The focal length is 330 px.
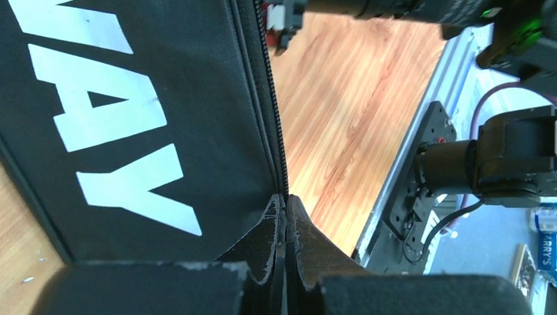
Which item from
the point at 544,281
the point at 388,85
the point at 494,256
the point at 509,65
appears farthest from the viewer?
the point at 544,281

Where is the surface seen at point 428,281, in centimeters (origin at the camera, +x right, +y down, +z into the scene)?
(1.5, 1.2, 3.2)

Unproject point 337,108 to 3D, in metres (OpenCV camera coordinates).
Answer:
(0.059, -0.049, 0.334)

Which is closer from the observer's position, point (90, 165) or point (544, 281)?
point (90, 165)

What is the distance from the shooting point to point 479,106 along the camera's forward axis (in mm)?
522

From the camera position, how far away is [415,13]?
0.166 m

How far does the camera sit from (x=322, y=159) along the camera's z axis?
31.5cm

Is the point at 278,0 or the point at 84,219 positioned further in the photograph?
the point at 84,219

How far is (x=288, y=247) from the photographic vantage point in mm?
90

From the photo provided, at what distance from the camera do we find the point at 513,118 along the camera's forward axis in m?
0.311

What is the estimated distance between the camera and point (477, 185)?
0.337m

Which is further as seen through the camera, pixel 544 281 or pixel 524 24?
pixel 544 281

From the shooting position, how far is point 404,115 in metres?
0.409

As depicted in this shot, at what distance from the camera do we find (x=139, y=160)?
191 millimetres

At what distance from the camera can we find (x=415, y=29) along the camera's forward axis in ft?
1.463

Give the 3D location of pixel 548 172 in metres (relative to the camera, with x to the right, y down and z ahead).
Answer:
(0.232, 0.013, 0.275)

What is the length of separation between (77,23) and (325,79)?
212 millimetres

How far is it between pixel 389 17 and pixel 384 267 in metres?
0.268

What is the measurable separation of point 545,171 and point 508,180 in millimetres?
34

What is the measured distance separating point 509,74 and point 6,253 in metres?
0.283

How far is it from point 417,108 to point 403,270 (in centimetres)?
20.7

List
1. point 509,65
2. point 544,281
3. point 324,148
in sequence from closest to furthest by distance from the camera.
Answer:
point 509,65
point 324,148
point 544,281

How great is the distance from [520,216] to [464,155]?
40.2cm
